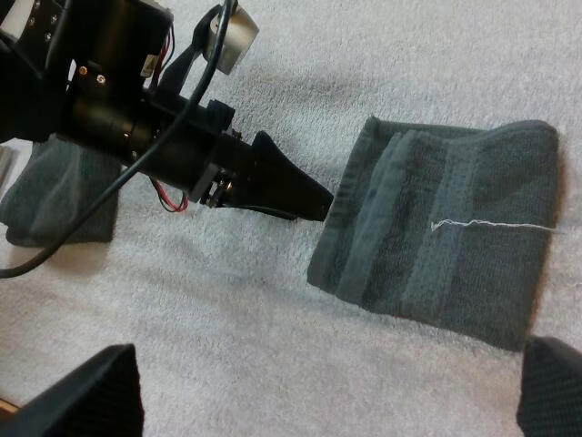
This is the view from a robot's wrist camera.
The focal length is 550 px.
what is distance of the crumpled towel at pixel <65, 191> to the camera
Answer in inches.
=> Its depth is about 21.1 inches.
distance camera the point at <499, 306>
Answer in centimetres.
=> I'd say 32.9 centimetres.
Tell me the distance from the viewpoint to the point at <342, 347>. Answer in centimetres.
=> Its depth is about 37.7 centimetres.
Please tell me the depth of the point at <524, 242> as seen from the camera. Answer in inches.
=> I'd estimate 13.1 inches.
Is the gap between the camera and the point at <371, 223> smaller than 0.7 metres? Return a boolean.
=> true
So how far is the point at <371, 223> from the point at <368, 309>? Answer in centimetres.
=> They're about 6.0 centimetres apart.
